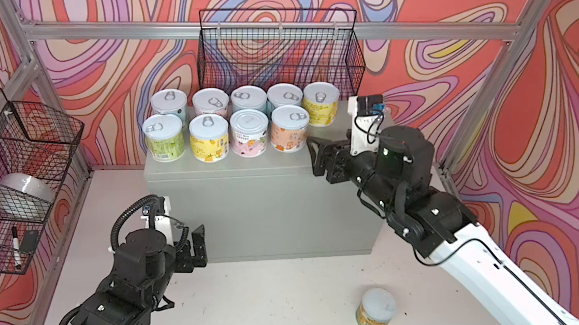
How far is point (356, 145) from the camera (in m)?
0.60
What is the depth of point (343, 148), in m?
0.60
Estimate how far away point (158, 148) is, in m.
0.73
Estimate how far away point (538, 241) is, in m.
0.89
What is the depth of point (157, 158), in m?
0.75
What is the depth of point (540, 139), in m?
0.88
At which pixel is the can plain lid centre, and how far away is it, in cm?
(249, 126), 73.7 cm
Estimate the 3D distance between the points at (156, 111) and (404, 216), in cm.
51.8
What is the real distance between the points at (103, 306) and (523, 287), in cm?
53.0
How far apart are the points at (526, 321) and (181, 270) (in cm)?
50.0
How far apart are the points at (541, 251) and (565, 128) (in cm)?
27.5
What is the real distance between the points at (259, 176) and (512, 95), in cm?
74.7
